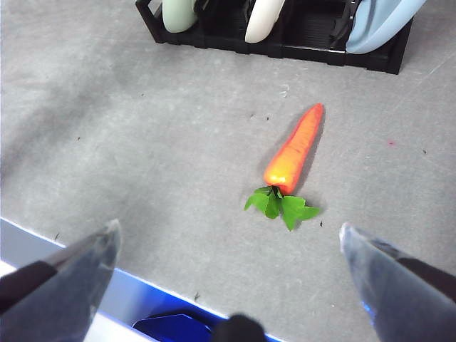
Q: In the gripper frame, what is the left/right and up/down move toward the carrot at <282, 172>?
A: 0.056 metres right, 0.063 metres down
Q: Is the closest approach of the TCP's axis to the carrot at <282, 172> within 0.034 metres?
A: no
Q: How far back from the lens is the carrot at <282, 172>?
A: approx. 0.365 metres
